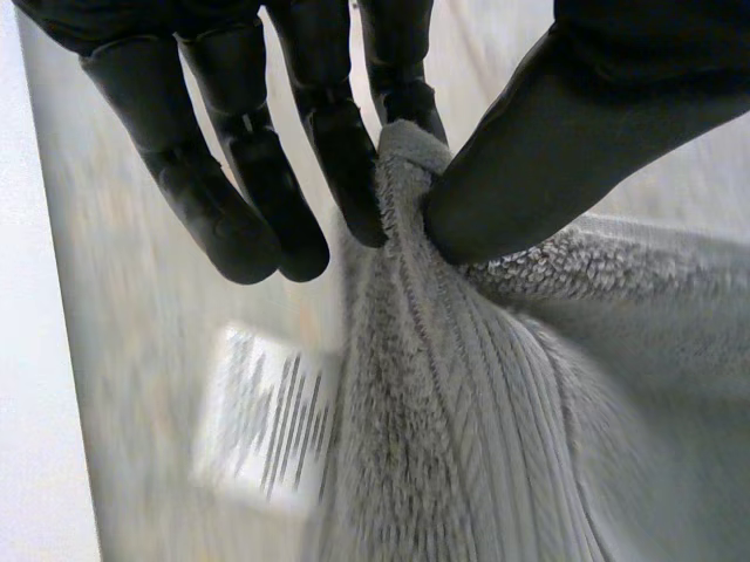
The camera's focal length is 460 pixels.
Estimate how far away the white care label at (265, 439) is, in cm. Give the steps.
Actual span ≈ 17.3 cm
Edges: (252, 501), (287, 344)
Apparent span = sqrt((287 - 252)^2 + (501 - 344)^2) = 161 px
Distance from the camera = focal length * actual span / apparent span = 460 * 17.3 / 161 = 49.4 cm
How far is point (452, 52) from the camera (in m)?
0.625
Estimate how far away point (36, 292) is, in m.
0.523
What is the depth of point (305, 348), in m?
0.524
